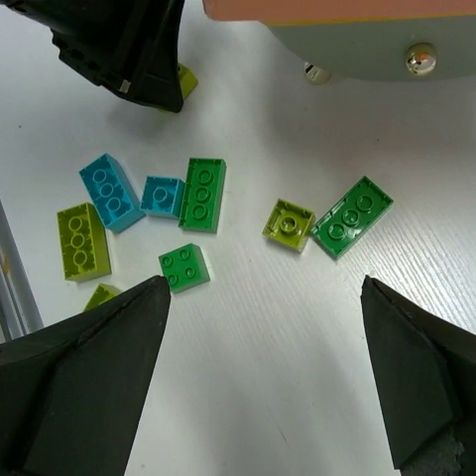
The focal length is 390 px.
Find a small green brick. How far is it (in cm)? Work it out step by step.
Pixel: (183, 267)
Endpoints: (177, 249), (192, 287)
Size in pixels = sqrt((192 - 177)^2 + (287 - 249)^2) = 41 px
Physical size: about 3.3 cm
Distance = focal length * physical size / size in pixels = 390 * 3.3 / 41 = 31.4 cm
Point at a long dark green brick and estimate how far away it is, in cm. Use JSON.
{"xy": [202, 193], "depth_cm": 34.1}
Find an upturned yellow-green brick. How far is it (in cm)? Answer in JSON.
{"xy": [289, 223], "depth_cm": 31.8}
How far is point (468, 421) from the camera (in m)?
0.066
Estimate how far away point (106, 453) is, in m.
0.098
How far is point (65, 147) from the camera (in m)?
0.385
